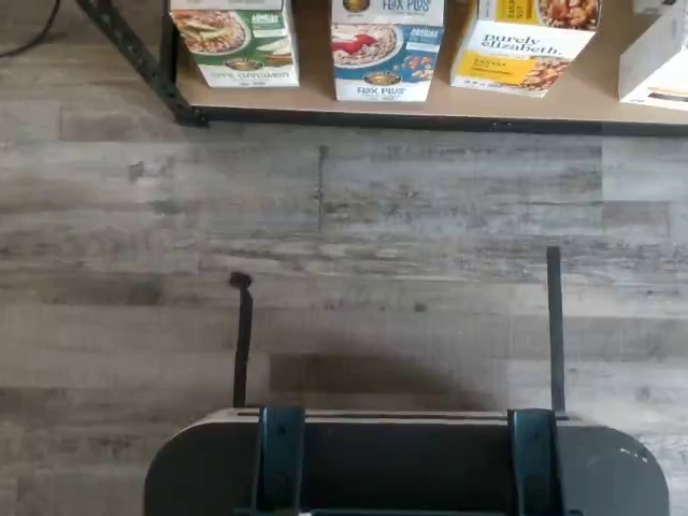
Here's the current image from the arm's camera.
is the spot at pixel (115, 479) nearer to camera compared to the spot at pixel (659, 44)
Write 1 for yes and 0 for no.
0

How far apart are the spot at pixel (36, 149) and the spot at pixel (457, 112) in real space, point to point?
63.8 cm

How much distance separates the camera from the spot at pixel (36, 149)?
99.8 cm

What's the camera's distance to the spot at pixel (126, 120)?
99.8 cm

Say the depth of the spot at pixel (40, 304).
97.6 cm

